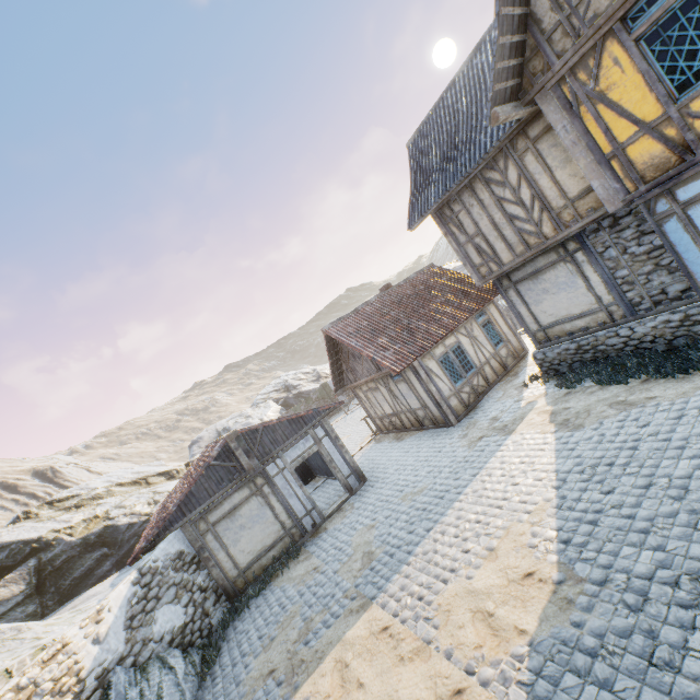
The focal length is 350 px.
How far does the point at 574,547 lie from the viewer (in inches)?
223

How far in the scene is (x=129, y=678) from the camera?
776cm

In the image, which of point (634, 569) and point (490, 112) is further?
point (490, 112)

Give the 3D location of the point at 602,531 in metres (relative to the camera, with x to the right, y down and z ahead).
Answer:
(4.07, 2.92, 5.64)

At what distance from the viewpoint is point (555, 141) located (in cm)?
842

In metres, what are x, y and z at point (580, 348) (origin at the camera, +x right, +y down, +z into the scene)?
(7.15, -0.05, 10.87)

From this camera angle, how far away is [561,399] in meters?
10.2

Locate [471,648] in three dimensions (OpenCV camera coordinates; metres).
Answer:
(1.81, 4.42, 5.20)

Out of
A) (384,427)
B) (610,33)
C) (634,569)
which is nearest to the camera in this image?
(634,569)

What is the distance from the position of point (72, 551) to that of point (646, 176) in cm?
2683

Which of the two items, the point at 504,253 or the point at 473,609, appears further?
the point at 504,253

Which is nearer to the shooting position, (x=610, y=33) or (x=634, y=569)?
(x=634, y=569)

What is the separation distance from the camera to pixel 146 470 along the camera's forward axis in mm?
26031

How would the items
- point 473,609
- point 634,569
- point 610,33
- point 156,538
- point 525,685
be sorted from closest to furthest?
1. point 525,685
2. point 634,569
3. point 473,609
4. point 610,33
5. point 156,538

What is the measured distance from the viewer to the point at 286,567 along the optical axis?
11172 mm

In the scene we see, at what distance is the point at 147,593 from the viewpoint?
9078 mm

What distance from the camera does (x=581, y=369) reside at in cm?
1083

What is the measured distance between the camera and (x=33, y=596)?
54.2ft

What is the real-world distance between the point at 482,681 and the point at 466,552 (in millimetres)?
2409

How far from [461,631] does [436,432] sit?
8.53 m

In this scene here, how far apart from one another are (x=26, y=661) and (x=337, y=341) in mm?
12898

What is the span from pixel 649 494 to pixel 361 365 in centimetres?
1100

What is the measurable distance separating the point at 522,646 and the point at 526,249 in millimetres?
9265
